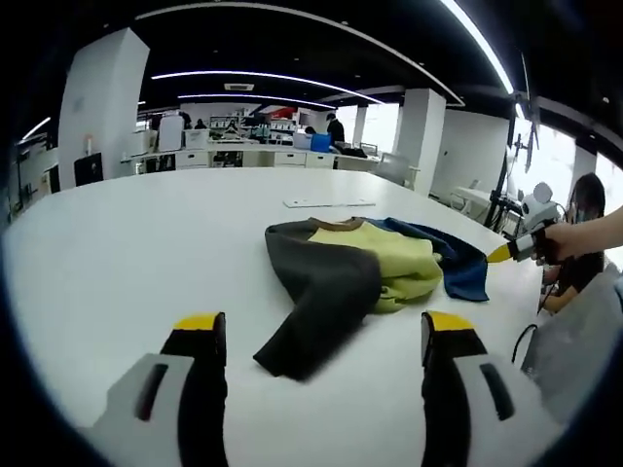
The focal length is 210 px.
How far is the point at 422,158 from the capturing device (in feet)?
12.549

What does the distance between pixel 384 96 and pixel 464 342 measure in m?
6.411

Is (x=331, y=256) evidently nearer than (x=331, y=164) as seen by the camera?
Yes

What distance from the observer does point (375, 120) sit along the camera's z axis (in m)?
5.560

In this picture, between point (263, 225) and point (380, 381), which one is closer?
point (380, 381)

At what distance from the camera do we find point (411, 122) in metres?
3.828

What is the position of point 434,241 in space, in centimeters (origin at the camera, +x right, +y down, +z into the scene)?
(21.9, 2.6, 35.2)

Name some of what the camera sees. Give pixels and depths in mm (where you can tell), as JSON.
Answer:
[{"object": "garment", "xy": [365, 268], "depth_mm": 222}, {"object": "white tabletop", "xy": [136, 253]}]

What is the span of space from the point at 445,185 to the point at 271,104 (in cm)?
614.1

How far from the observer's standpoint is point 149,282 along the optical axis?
0.650 ft

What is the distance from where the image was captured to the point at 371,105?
561.1 cm

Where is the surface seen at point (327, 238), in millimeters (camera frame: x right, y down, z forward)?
(12, 19, 377)

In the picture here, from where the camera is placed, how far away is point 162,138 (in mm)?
1547

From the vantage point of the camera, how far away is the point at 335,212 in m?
0.530

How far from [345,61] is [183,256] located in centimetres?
459.5

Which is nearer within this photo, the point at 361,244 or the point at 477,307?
the point at 477,307

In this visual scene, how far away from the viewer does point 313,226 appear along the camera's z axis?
0.409 metres

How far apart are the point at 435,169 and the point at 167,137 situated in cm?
552.4
